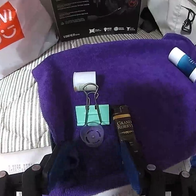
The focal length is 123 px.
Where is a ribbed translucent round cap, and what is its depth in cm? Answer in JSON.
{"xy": [91, 136], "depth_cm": 15.1}
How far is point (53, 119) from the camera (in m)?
0.13
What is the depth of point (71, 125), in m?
0.15
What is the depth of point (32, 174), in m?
0.07
